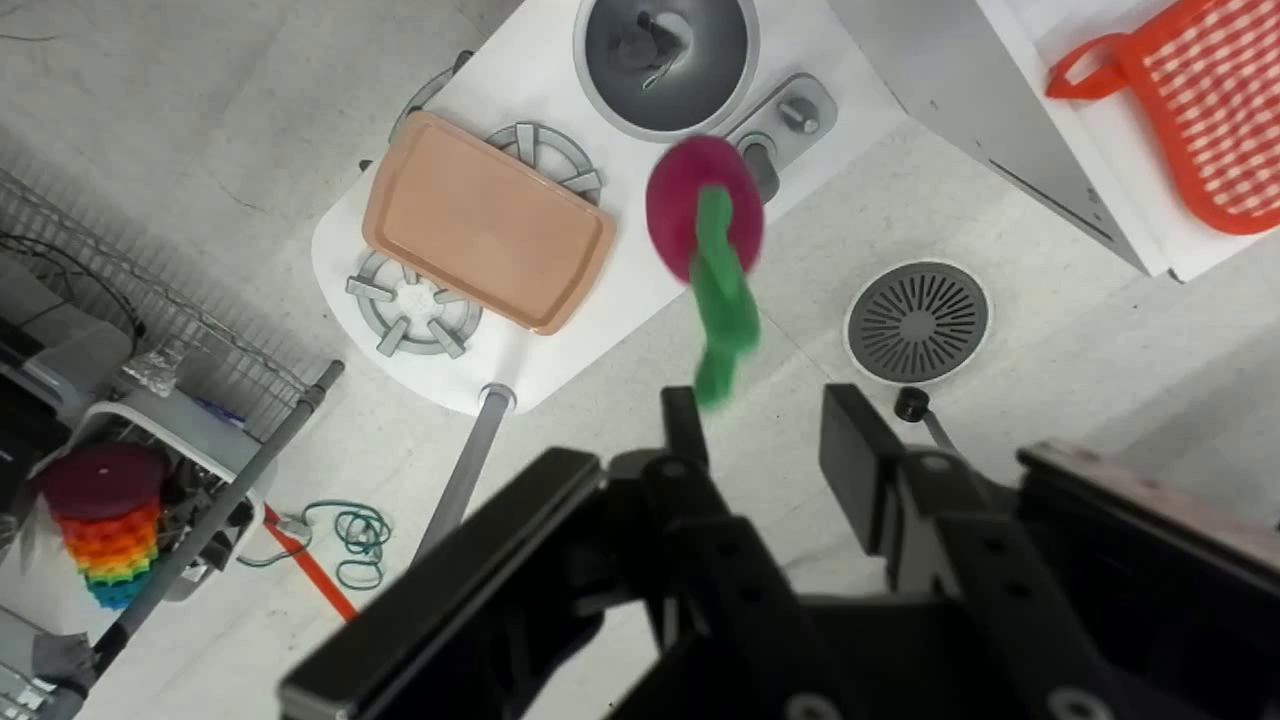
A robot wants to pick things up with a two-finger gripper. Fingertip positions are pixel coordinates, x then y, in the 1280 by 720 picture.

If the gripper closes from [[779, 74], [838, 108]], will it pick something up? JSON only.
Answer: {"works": false, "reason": "slips"}

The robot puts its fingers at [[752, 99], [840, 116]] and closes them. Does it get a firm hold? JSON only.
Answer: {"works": true}

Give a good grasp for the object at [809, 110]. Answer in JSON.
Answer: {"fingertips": [[794, 86], [810, 139]]}

